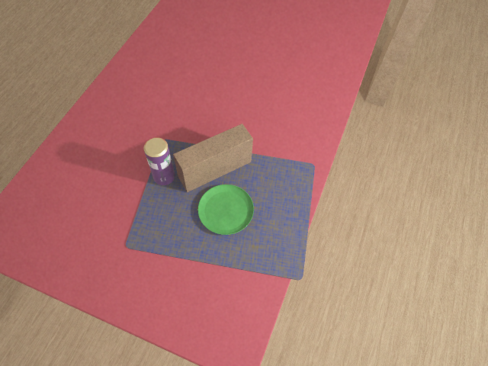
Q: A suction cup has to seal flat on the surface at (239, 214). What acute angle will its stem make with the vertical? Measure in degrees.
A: 0
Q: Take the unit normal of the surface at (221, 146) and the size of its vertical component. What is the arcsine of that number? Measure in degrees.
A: 90
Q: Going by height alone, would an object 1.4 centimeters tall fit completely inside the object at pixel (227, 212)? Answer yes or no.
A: no
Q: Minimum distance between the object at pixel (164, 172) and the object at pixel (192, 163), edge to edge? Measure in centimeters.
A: 0.8
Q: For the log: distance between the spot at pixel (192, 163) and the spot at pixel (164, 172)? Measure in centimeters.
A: 8.1
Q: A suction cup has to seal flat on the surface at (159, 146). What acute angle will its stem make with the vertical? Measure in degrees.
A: 0
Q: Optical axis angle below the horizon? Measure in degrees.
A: 60
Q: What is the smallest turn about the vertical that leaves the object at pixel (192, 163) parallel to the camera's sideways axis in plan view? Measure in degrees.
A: 30
